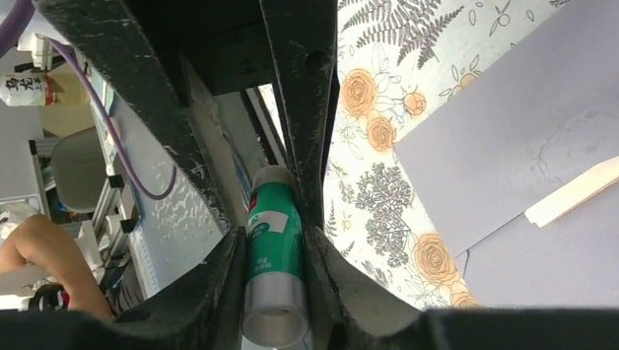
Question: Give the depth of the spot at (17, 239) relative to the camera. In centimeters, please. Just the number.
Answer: 103.4

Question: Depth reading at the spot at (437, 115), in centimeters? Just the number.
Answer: 30.7

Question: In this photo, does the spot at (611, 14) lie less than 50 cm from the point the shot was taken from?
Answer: Yes

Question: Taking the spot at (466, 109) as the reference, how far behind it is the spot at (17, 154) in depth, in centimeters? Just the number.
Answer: 181.1

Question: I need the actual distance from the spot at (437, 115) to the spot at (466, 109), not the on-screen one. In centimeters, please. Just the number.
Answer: 2.2

